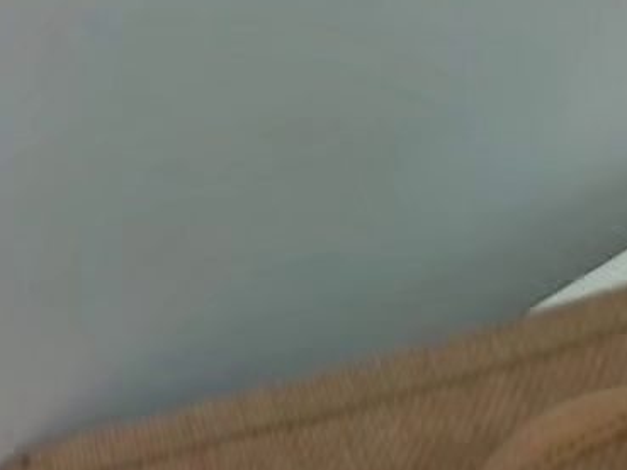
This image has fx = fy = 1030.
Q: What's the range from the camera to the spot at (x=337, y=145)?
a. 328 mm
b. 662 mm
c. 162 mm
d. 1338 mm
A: a.
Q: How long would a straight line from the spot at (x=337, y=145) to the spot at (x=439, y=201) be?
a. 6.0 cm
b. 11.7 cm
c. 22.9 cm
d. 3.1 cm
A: a.
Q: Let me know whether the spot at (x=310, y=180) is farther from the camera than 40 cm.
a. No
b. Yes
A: a.
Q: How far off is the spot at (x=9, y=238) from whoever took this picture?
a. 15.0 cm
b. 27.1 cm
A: b.
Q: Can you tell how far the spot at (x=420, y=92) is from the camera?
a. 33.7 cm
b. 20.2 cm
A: a.
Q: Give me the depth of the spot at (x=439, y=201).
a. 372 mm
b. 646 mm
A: a.
